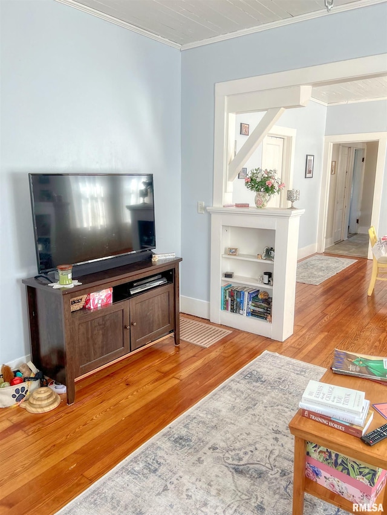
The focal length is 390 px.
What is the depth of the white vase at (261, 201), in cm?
340.0
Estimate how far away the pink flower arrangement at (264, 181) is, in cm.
337.7
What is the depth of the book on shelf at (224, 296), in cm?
385.4
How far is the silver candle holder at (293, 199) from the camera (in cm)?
337.9
